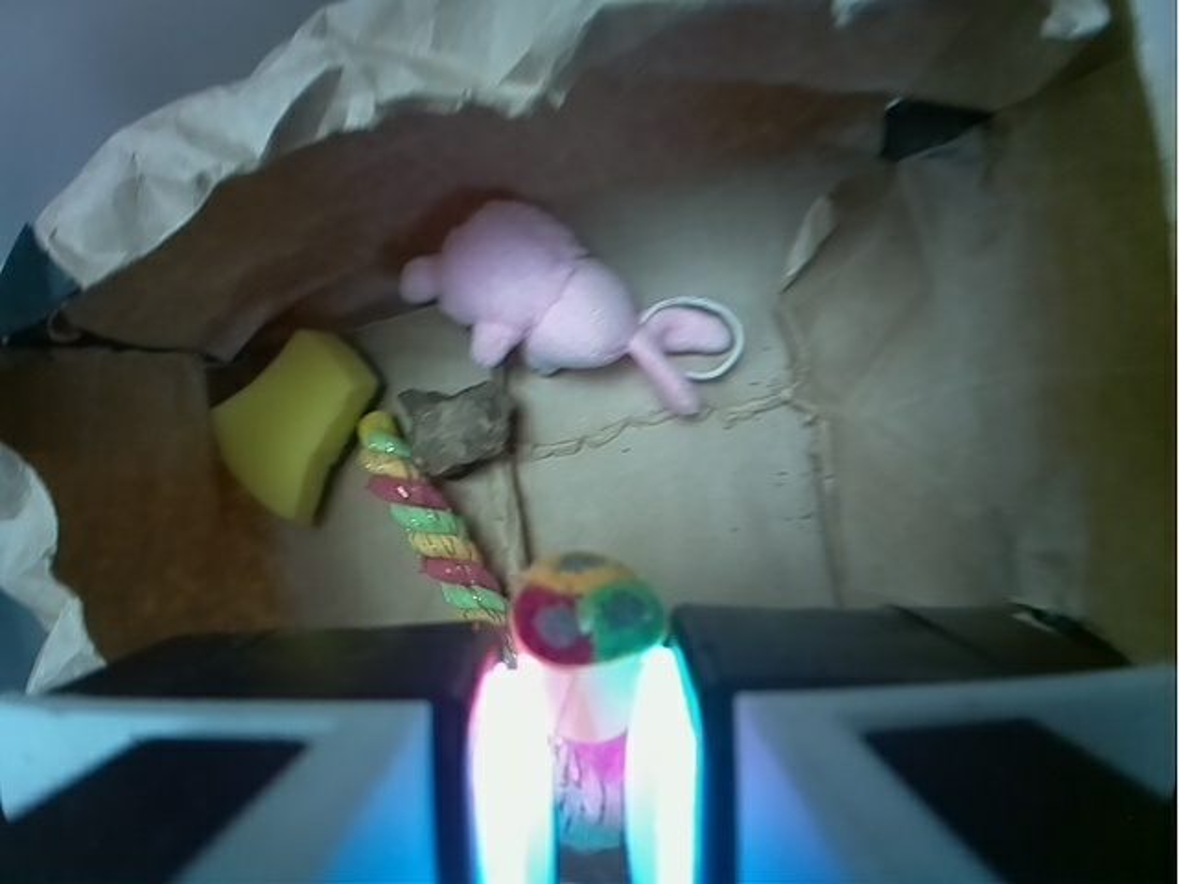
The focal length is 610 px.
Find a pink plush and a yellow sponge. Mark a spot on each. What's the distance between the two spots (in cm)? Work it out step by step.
Pink plush: pixel (513, 277), depth ≈ 18.0 cm
Yellow sponge: pixel (284, 428), depth ≈ 19.5 cm
Difference across the image ≈ 8.7 cm
Depth difference = 19.5 - 18.0 = 1.5 cm
Total distance = √(difference across the image² + depth difference²) = √(8.7² + 1.5²) = 8.8 cm
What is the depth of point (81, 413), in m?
0.159
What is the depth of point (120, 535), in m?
0.173
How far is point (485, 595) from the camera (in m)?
0.212
